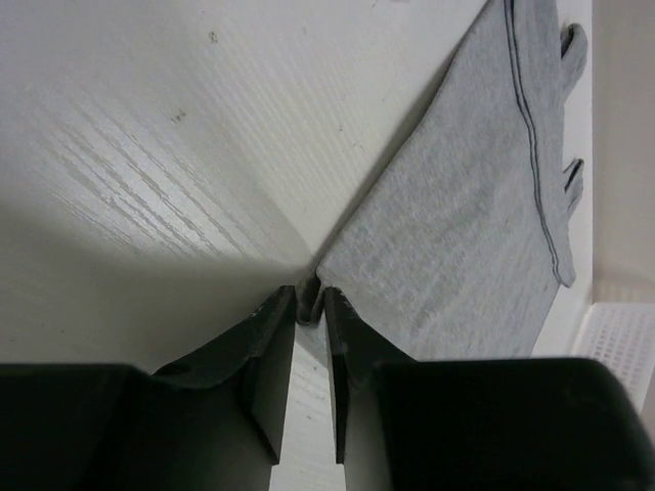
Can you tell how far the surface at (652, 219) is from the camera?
about 54.8 cm
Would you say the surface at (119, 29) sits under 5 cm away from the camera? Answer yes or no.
no
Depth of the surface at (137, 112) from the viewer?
about 10.1 cm
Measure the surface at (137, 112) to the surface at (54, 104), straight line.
about 1.8 cm
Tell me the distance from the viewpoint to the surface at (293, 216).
about 14.8 cm
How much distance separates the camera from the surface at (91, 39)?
about 9.1 cm
